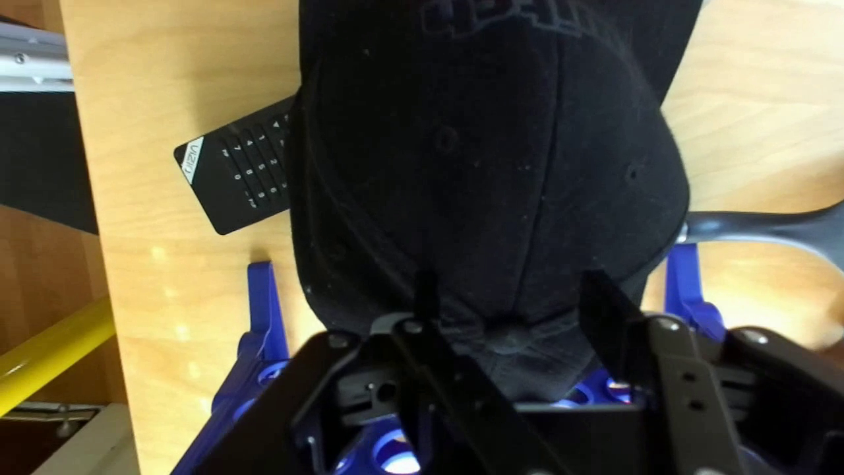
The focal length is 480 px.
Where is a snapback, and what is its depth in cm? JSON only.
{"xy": [502, 164], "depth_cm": 15.7}
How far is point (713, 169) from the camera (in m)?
0.288
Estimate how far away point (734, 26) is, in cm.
26.4
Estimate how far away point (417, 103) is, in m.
0.164
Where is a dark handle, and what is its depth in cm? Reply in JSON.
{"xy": [758, 226], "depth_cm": 26.6}
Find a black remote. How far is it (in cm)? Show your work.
Location: (241, 164)
Edge pixels: (231, 122), (272, 215)
Size in pixels = sqrt((272 - 231)^2 + (215 - 122)^2) = 102 px
Physical size: about 5.5 cm
Depth = focal length * physical size / size in pixels = 480 * 5.5 / 102 = 25.9 cm
